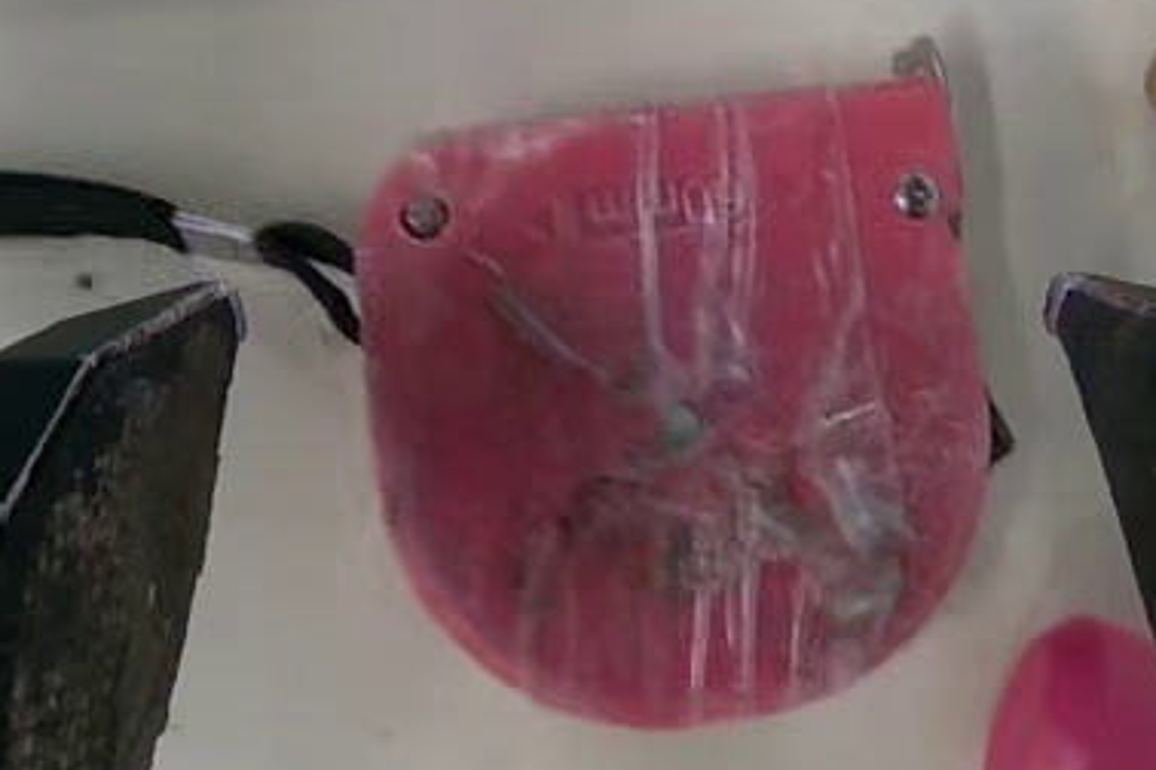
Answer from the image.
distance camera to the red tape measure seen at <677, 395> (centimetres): 10.4
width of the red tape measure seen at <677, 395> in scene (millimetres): 54
